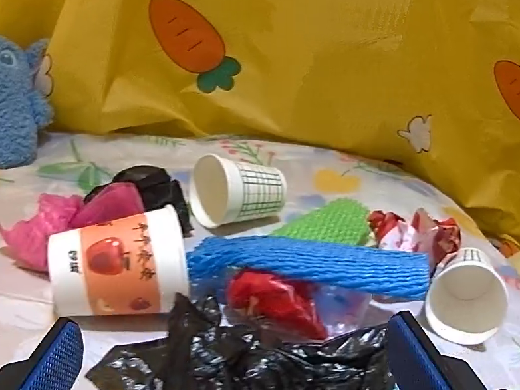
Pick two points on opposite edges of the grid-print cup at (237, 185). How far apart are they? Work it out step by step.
Physical span ≈ 6.0 cm
Edge pixels: (229, 225), (243, 161)
Apparent span = √((243 − 229)² + (225 − 161)²) = 66 px
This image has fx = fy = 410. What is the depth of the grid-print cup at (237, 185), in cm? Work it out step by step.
Distance from the camera = focal length × physical span / apparent span = 410 × 6.0 / 66 = 37.3 cm
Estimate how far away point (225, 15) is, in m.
0.52
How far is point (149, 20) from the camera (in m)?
0.50
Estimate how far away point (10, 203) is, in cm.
35.5
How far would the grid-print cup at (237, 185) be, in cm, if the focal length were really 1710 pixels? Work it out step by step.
Distance from the camera = focal length × physical span / apparent span = 1710 × 6.0 / 66 = 155.5 cm
